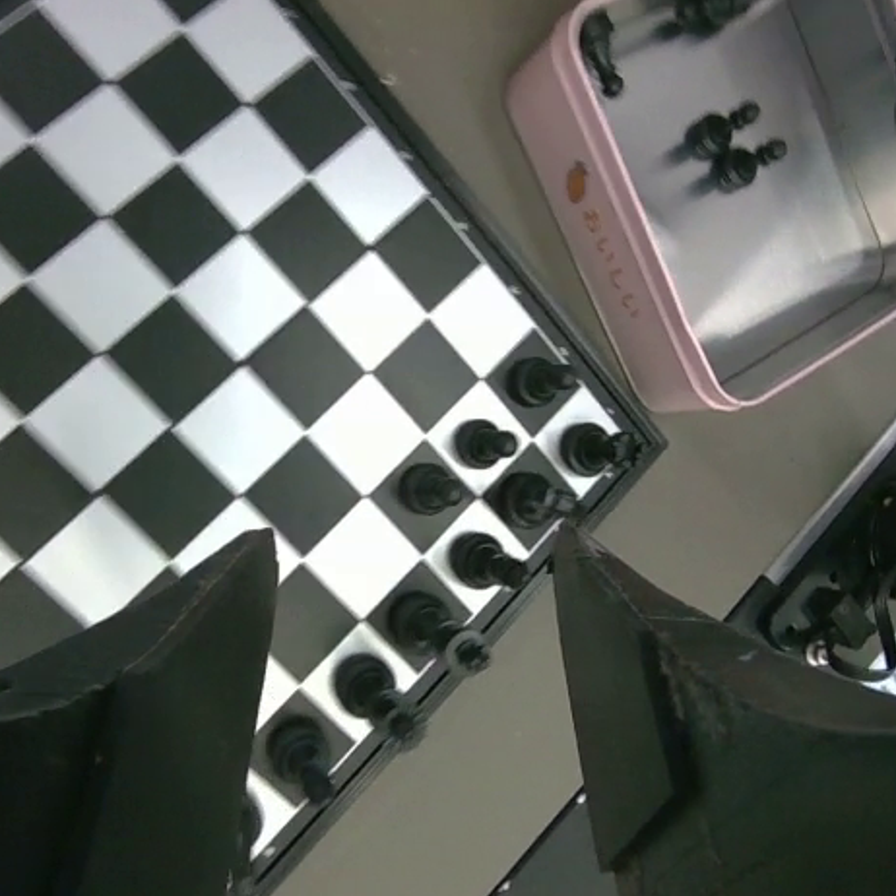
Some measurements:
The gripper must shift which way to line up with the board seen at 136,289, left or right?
I'd say left.
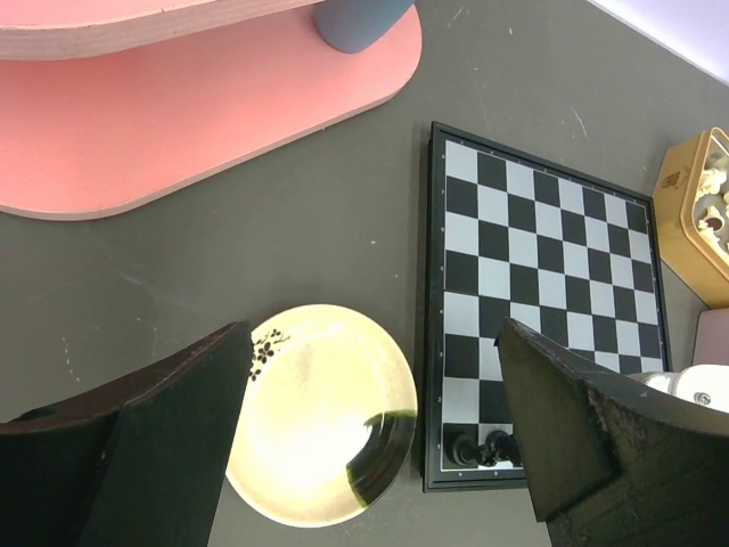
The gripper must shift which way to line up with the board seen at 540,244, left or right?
I'd say right.
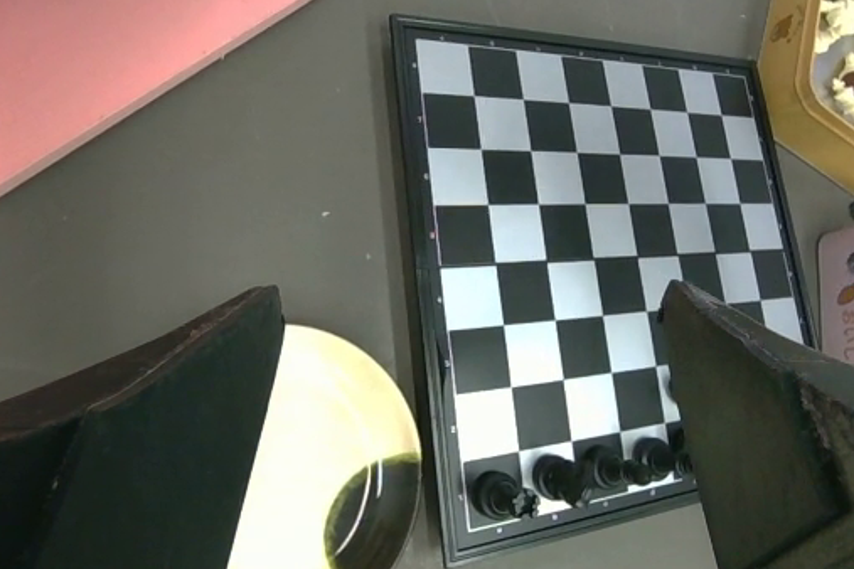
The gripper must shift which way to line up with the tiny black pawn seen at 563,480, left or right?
I'd say right.
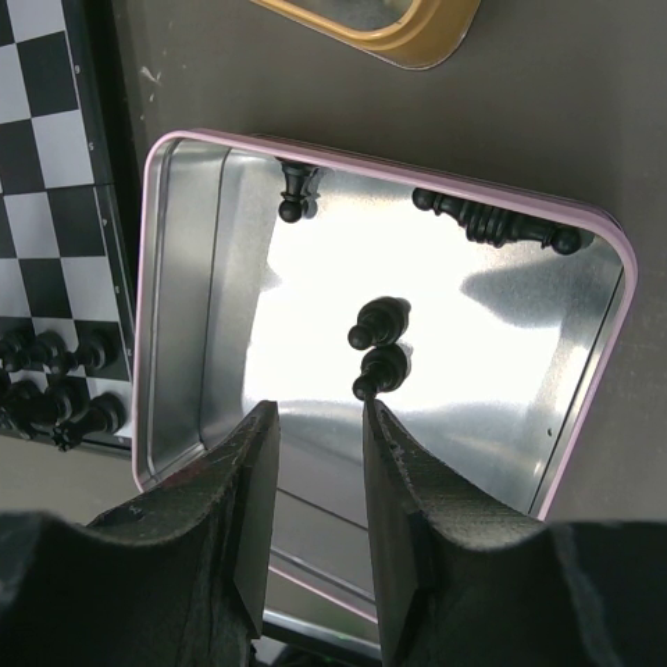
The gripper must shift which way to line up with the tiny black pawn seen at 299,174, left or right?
I'd say left.
